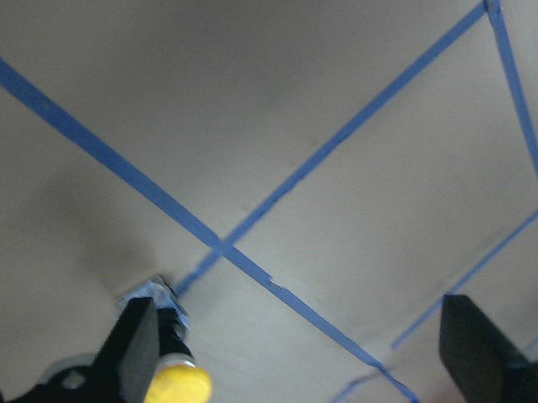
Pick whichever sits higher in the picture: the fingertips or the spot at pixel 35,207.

the spot at pixel 35,207

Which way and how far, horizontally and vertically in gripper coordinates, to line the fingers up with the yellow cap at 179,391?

left 2.2 inches, down 3.3 inches

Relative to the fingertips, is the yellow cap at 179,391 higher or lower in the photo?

lower

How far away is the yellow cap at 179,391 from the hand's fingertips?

roughly 4.9 inches

